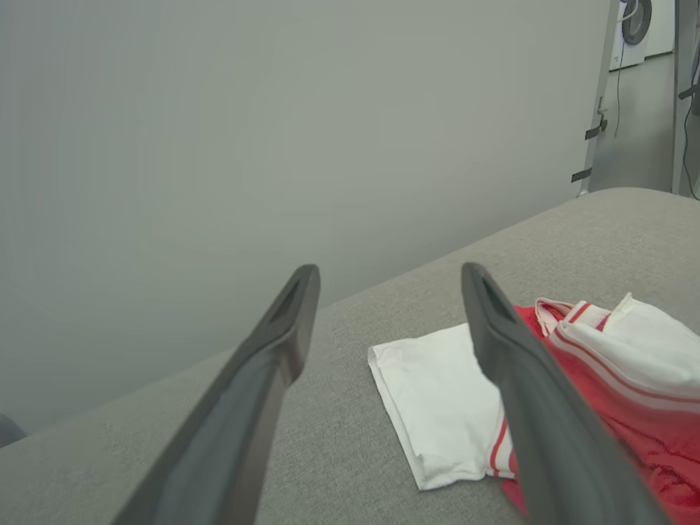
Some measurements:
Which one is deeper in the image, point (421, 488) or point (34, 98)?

Point (34, 98), I'd say.

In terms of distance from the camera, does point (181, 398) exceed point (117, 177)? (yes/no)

no

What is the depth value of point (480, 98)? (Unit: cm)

Close to 58.9 cm.

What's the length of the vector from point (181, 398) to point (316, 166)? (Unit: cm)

It comes to 35.5 cm.

